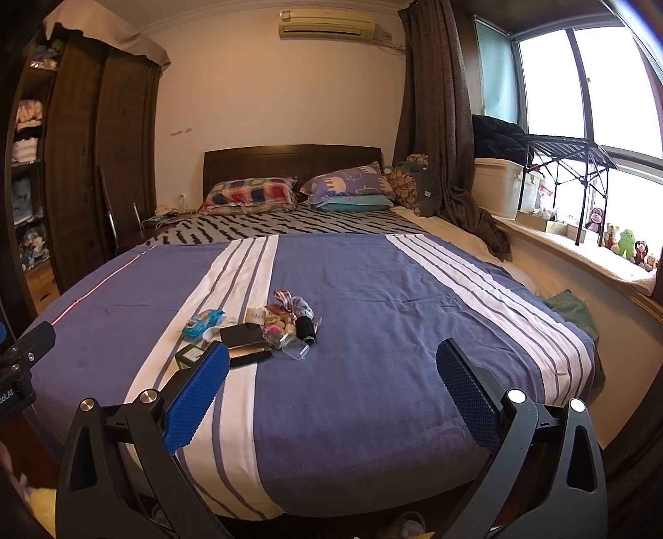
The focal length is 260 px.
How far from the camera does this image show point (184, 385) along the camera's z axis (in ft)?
0.238

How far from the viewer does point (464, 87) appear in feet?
3.459

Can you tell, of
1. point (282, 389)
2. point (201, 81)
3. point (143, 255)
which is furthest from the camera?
point (201, 81)

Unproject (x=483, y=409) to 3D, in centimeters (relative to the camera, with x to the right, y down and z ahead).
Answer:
(5.1, 4.5, 6.5)

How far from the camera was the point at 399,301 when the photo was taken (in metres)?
0.547

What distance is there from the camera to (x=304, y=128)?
1.841m

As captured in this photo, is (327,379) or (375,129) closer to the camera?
(327,379)

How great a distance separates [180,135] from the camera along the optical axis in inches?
67.07

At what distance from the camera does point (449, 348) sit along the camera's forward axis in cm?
9.6

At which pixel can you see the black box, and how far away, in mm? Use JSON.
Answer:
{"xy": [244, 338], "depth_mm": 372}

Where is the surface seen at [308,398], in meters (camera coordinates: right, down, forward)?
(-0.028, 0.156, 0.292)

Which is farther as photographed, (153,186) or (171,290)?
(153,186)

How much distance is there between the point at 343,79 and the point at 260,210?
1348mm

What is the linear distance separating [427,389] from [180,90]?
260.1cm

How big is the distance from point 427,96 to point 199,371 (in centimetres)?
190.7

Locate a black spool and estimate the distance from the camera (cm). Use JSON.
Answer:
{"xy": [306, 329], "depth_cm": 39.7}

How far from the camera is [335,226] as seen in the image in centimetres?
126.0

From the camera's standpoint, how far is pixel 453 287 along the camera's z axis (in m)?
0.615

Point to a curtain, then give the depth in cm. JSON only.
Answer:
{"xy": [439, 124], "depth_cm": 129.6}

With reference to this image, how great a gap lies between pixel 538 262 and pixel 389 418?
3.299 ft
